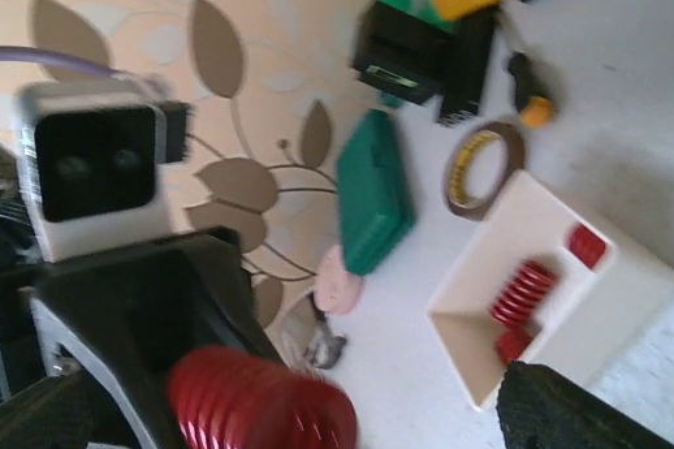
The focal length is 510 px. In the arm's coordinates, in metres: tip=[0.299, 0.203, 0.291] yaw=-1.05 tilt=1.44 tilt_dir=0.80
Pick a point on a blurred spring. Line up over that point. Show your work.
Blurred spring: pixel (263, 430)
Where the gripper would land: (283, 395)
Offset right in the image ≈ -0.001 m
Offset up in the image ≈ -0.008 m
Image right, in the arm's axes = (cos(yaw), sin(yaw)) = (cos(-1.05), sin(-1.05)) = (0.498, -0.867)
Image up, in the arm's axes = (-sin(yaw), cos(yaw)) = (0.867, 0.498)
Move = offset right × image right + offset up × image up = -0.001 × (0.498, -0.867) + (-0.008) × (0.867, 0.498) = (-0.007, -0.003) m
New position = tip + move = (0.299, 0.203) + (-0.007, -0.003) = (0.292, 0.200) m
Length of the move = √((-0.007)² + (-0.003)²) = 0.008 m
Lined up before moving (within 0.02 m)? 0.008 < 0.02, so yes
